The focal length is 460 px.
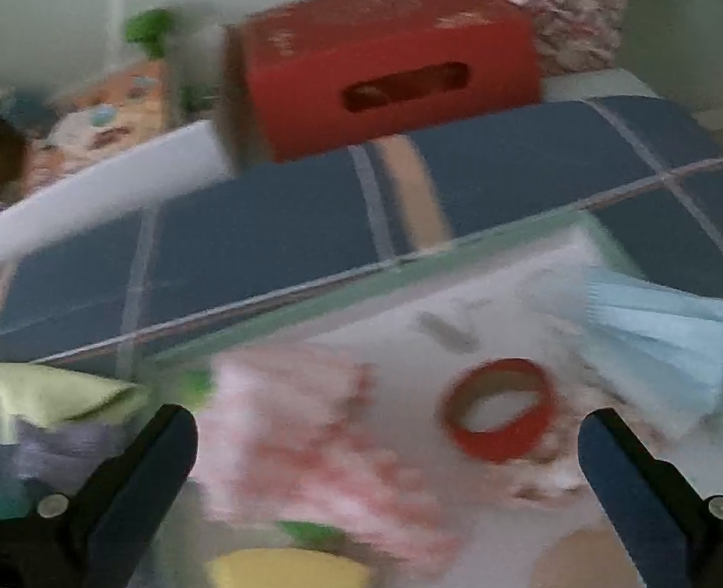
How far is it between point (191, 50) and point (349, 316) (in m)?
0.558

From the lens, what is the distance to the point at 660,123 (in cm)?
34.6

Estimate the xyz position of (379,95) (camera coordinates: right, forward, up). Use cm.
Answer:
(1.8, 46.3, 21.4)

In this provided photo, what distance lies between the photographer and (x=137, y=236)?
1.242ft

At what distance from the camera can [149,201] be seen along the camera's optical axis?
1.438 ft

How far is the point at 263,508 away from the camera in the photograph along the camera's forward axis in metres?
0.162

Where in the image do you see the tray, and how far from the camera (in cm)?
[346, 301], 26.7 cm

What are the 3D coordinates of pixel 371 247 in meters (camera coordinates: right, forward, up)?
(0.007, 0.319, 0.032)

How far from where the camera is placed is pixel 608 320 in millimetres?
210

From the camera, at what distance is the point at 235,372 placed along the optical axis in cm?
18.3

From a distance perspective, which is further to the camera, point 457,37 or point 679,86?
point 679,86

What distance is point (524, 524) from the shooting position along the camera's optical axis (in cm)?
19.5

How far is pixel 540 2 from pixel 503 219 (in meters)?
0.368

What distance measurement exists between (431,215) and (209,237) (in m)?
0.178

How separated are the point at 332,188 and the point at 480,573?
11.57 inches

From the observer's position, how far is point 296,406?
0.172 m

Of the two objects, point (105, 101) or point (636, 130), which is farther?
point (105, 101)

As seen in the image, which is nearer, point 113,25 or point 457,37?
point 457,37
